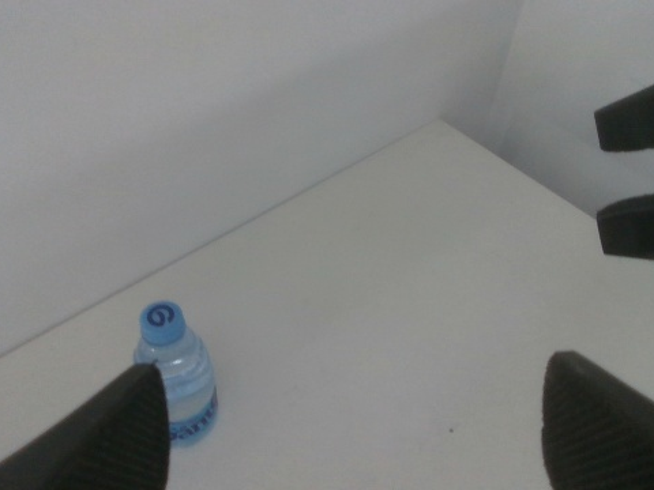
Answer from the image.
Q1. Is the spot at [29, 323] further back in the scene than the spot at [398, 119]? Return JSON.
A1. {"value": false}

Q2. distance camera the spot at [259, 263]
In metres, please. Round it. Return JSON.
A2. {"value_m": 0.73}

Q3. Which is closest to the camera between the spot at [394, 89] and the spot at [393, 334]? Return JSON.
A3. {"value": "spot at [393, 334]"}

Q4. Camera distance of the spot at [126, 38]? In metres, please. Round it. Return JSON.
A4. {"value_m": 0.50}

